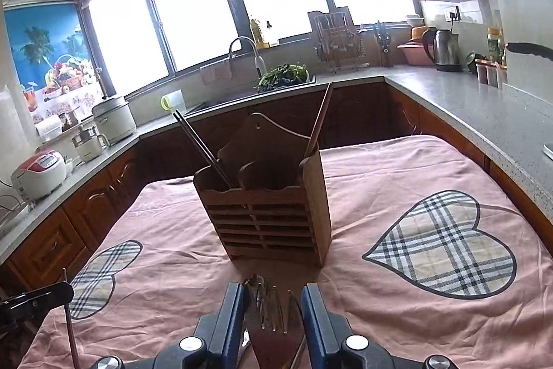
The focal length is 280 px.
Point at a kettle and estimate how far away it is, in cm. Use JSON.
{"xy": [444, 43], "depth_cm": 97.3}
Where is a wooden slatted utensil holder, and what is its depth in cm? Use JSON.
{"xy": [276, 215], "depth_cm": 32.4}
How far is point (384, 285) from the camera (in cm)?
29.0
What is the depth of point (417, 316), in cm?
23.9
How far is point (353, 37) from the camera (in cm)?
135.2
